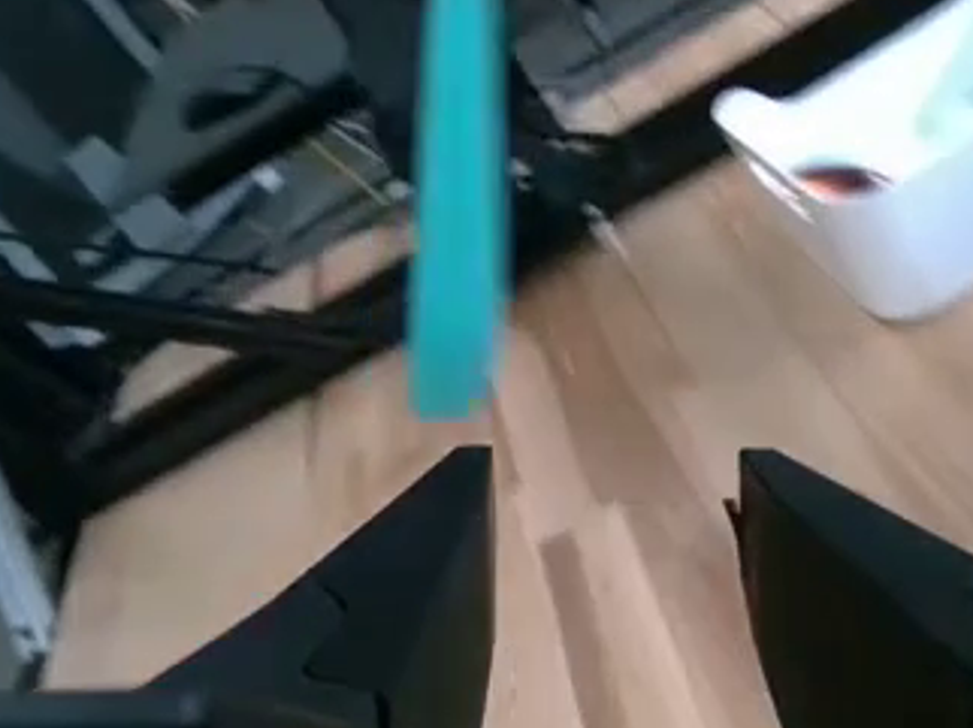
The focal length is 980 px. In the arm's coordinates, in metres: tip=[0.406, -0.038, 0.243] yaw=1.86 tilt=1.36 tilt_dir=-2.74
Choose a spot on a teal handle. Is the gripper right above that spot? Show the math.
Teal handle: pixel (457, 164)
Going straight down, the gripper lands: below the picture
Gap right in the picture ≈ -0.027 m
Gap up in the picture ≈ 0.096 m
Picture right, in the arm's axes = (cos(yaw), sin(yaw)) = (cos(1.86), sin(1.86)) = (-0.285, 0.958)
Picture up, in the arm's axes = (-sin(yaw), cos(yaw)) = (-0.958, -0.285)
Move = gap right × picture right + gap up × picture up = -0.027 × (-0.285, 0.958) + 0.096 × (-0.958, -0.285) = (-0.084, -0.053) m
Target = tip + move = (0.406, -0.038) + (-0.084, -0.053) = (0.322, -0.091) m
Length of the move = √((-0.084)² + (-0.053)²) = 0.099 m
Lined up (within 0.02 m)? 0.099 ≥ 0.02, so no
